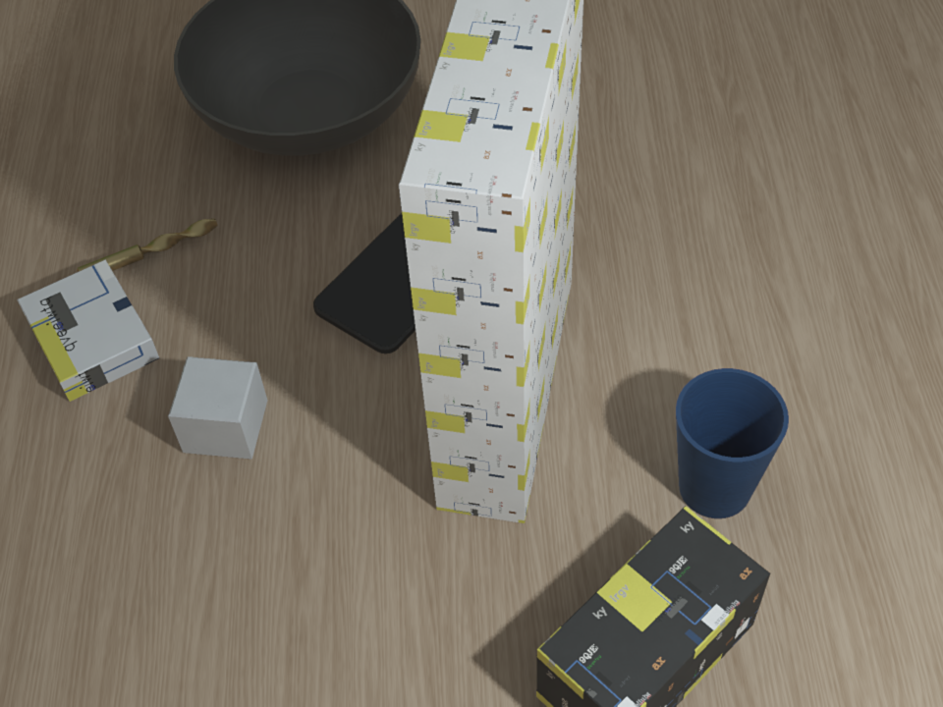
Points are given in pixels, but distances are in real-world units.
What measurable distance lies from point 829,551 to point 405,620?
0.276m

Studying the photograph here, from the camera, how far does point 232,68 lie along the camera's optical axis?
43.41 inches

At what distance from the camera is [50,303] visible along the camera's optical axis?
0.948m

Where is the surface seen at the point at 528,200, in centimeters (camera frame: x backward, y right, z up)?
(-62.6, 2.8, 7.4)

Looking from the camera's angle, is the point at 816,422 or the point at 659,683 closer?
the point at 659,683

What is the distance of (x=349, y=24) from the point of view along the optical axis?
44.02 inches

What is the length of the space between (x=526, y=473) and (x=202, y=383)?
229mm

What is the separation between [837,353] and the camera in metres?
0.929

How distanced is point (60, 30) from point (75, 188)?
19.9 centimetres

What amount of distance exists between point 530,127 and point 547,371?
0.273m

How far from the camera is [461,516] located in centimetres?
86.2

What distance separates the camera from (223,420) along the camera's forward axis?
0.856 meters

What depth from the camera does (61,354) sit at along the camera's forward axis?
921 millimetres

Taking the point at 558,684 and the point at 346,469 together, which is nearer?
the point at 558,684

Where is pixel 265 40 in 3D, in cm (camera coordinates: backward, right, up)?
(-111.9, -17.7, 27.0)

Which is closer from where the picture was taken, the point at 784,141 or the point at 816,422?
the point at 816,422

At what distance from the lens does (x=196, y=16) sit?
107.3 centimetres
